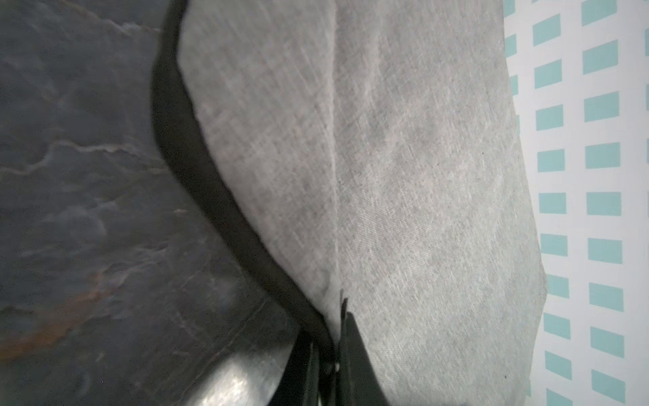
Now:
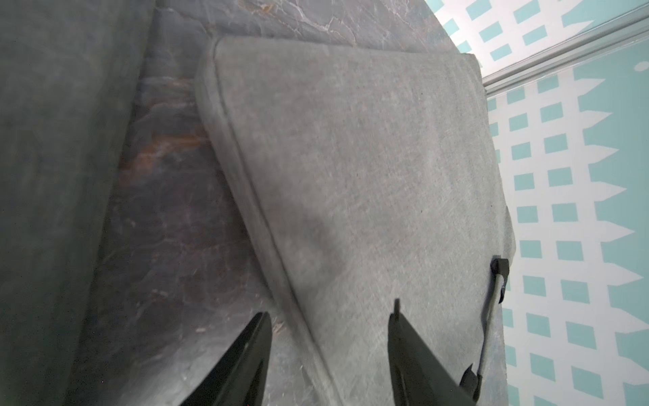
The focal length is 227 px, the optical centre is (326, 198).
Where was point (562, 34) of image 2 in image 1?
out of view
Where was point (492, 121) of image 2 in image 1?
[510, 33]
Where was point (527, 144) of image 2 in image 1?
[559, 64]
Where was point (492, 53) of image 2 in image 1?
out of view
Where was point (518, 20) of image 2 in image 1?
out of view
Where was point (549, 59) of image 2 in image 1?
out of view
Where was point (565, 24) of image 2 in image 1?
out of view
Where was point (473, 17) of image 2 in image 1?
out of view
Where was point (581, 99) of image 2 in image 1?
out of view
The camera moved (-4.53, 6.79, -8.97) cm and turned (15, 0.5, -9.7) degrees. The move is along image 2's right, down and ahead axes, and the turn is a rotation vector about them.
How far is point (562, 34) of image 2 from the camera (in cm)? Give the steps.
In image 1: out of view, so can't triangulate
Depth by eye: about 40.5 cm
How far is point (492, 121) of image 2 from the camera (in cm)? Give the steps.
In image 1: (510, 33)
Lens distortion: small, but non-square pixels can throw off triangulation
Depth by eye: about 51.7 cm
